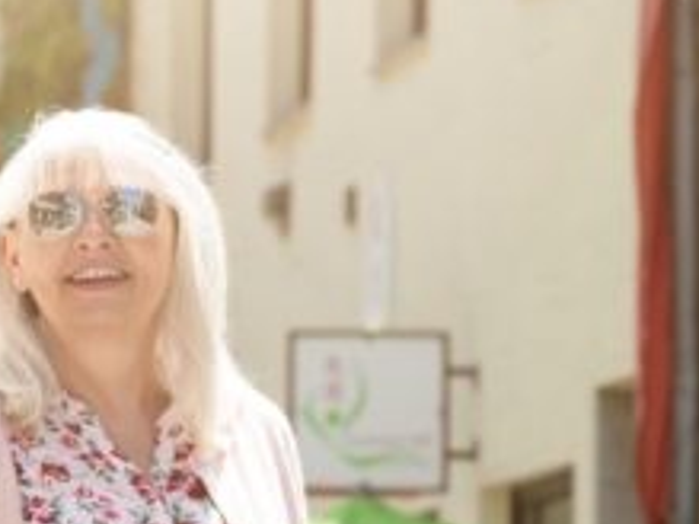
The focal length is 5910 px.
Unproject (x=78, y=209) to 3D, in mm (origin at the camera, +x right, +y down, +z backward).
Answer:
(-336, -65, -7312)

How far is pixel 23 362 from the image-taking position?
24.0 ft

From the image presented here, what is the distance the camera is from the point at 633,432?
79.5 feet

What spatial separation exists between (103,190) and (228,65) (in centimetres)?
2766

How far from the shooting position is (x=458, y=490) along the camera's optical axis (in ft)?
90.0

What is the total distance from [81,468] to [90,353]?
157 millimetres

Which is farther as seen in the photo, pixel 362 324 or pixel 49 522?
pixel 362 324

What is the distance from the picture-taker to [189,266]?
7.36m

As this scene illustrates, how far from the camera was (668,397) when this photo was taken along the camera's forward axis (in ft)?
73.5

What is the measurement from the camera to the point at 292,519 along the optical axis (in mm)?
7357

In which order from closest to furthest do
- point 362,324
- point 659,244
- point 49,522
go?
1. point 49,522
2. point 659,244
3. point 362,324

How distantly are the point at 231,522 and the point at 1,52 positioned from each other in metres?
32.9

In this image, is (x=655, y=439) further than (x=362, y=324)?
No

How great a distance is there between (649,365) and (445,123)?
513 centimetres

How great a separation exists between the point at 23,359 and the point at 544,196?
1803 cm

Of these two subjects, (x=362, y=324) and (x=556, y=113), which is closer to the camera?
(x=556, y=113)

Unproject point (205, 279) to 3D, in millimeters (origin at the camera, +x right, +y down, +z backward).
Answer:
(-180, 22, -7385)

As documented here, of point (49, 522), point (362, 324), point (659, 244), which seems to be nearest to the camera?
point (49, 522)

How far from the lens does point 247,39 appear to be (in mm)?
34224

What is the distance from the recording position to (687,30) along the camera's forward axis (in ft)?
73.1

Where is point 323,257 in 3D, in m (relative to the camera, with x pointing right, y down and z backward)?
(-0.14, -0.03, -31.24)

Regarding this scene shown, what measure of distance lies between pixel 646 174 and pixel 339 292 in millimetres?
8339

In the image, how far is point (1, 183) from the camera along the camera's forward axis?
24.3 ft
